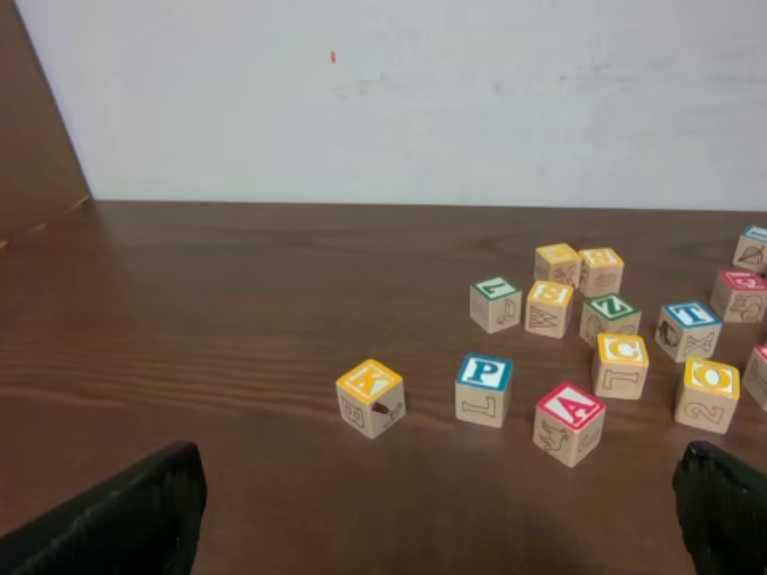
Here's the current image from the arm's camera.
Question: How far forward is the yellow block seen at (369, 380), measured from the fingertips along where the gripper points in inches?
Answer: 7.5

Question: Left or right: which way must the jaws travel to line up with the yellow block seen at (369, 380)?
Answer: left

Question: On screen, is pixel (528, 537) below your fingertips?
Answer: yes

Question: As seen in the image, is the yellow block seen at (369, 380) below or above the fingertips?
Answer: above

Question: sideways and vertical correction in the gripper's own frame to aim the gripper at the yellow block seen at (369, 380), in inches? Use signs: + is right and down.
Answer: [-1.6, 4.7]

